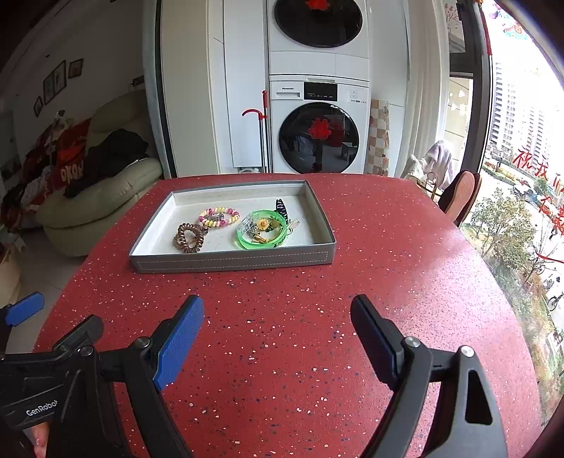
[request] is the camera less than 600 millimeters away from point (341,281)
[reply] Yes.
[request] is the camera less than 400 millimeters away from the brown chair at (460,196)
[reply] No.
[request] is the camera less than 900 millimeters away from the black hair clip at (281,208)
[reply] Yes.
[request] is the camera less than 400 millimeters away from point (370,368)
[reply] Yes.
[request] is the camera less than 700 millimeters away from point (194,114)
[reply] No.
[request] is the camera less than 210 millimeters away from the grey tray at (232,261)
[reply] No.
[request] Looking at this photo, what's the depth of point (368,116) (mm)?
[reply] Its depth is about 1086 millimeters.
